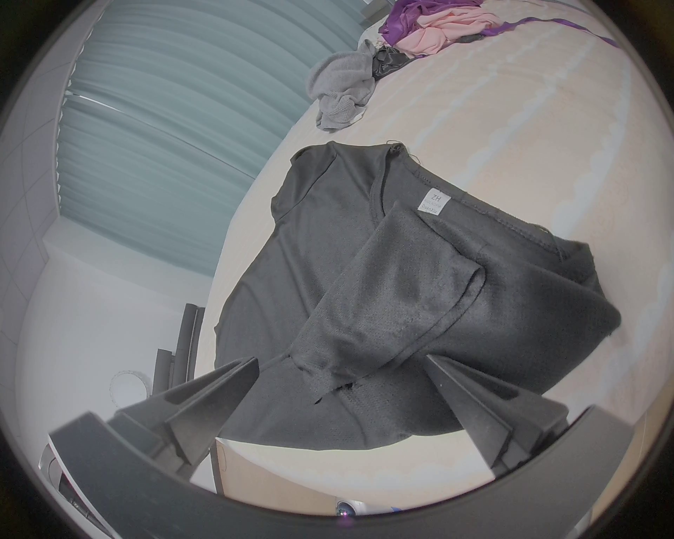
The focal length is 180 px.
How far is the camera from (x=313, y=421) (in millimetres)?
122

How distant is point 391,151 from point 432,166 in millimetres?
48

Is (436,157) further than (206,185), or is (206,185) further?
(206,185)

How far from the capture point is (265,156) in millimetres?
1319

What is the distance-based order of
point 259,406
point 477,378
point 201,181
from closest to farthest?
point 477,378
point 259,406
point 201,181

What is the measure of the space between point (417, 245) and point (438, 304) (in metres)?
0.04

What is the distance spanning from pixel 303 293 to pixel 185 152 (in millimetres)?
1862

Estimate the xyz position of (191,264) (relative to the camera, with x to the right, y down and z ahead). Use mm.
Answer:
(-1891, -72, 1982)

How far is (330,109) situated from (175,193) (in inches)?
75.92

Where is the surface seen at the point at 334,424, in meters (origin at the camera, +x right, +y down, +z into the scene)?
(-0.002, 0.114, 0.108)

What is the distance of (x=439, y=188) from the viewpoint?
0.395 feet

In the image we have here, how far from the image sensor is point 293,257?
230 mm

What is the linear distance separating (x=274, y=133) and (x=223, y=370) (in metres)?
1.66

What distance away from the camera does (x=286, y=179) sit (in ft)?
1.01

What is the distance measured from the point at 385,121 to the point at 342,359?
0.29 meters

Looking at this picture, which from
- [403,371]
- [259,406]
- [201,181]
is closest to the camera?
[403,371]

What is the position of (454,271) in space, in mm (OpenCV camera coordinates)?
(64, 1, 88)

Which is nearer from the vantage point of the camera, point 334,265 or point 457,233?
point 457,233

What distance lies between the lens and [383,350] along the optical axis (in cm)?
10.2

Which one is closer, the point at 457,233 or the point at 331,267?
the point at 457,233

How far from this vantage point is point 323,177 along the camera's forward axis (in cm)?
25.3

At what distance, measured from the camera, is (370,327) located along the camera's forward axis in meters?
0.11

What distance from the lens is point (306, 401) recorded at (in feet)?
0.45
